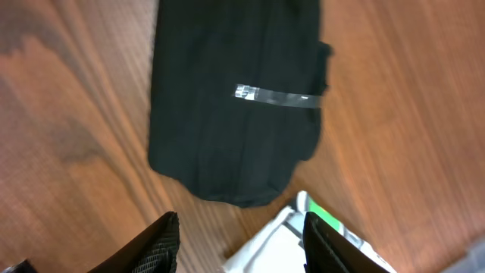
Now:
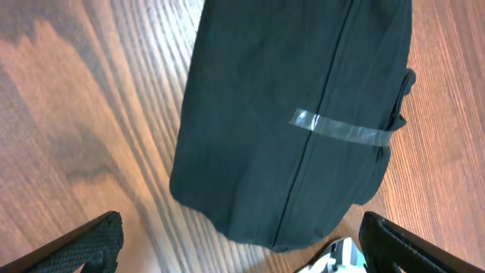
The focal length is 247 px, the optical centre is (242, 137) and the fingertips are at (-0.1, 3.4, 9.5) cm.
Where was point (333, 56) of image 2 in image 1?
[261, 40]
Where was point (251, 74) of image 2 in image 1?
[198, 61]
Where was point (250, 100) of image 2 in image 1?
[199, 81]
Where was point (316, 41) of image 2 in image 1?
[246, 30]
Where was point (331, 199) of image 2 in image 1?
[276, 155]
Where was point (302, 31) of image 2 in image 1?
[235, 23]
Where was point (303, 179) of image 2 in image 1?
[250, 141]
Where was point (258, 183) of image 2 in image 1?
[215, 148]
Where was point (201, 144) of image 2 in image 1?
[166, 121]
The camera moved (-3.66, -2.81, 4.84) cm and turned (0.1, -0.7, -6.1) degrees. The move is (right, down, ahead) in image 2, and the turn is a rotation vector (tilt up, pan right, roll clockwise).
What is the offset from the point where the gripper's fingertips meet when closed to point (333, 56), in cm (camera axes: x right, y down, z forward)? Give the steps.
In image 1: (261, 40)
Lens distortion: small
Corrected for the turn = (261, 40) rotated by (-0.1, 0.7, 6.1) degrees = (274, 43)
Disparity in x = 274 − 333 = -59 px
Pixels from centre = 274 − 242 = 32 px
Depth = (focal length × move right − pixels from centre × move ahead) ÷ disparity = (247 × (-3.66) − 32 × 4.84) ÷ (-59) = (-904.02 − 154.88) ÷ (-59) = -1058.9 ÷ (-59) = 17.9 cm
Right of the camera = (x − centre x) × depth ÷ focal length = (333 − 242) × 17.9 ÷ 247 = 6.6 cm
Down from the camera = (y − centre y) × depth ÷ focal length = (56 − 137) × 17.9 ÷ 247 = -5.9 cm
Offset = (right, down, depth) − fingertips = (6.6, -5.9, 17.9) − (-0.1, 3.4, 9.5) = (6.7, -9.3, 8.4) cm
Between the fingers? no
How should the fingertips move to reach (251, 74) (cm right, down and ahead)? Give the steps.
In image 1: (198, 61)
Lens distortion: small
Corrected for the turn = (198, 61) rotated by (-0.1, 0.7, 6.1) degrees = (209, 58)
Disparity in x = 209 − 251 = -42 px
Pixels from centre = 209 − 242 = -33 px
Depth = (focal length × move right − pixels from centre × move ahead) ÷ disparity = (247 × (-3.66) − (-33) × 4.84) ÷ (-42) = (-904.02 − (-159.72)) ÷ (-42) = -744.3 ÷ (-42) = 17.7 cm
Right of the camera = (x − centre x) × depth ÷ focal length = (251 − 242) × 17.7 ÷ 247 = 0.6 cm
Down from the camera = (y − centre y) × depth ÷ focal length = (74 − 137) × 17.7 ÷ 247 = -4.5 cm
Offset = (right, down, depth) − fingertips = (0.6, -4.5, 17.7) − (-0.1, 3.4, 9.5) = (0.7, -7.9, 8.2) cm
Between the fingers? no
